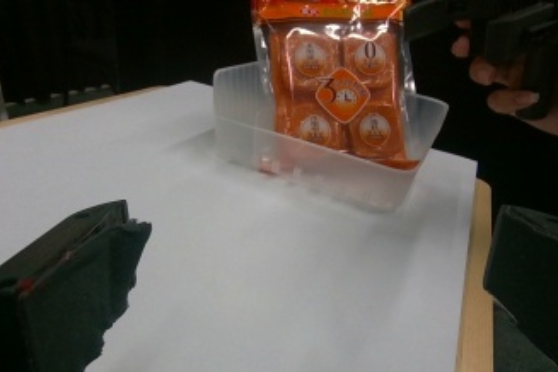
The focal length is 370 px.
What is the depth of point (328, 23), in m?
0.375
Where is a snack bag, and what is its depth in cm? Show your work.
Position in the image: (333, 53)
Opposite edges: (270, 87), (410, 80)
Apparent span = √((410 − 270)² + (87 − 80)²) = 140 px
Actual span ≈ 14.6 cm
Distance from the camera = focal length × actual span / apparent span = 370 × 14.6 / 140 = 38.6 cm
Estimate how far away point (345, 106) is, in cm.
38.8
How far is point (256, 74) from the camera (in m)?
0.467
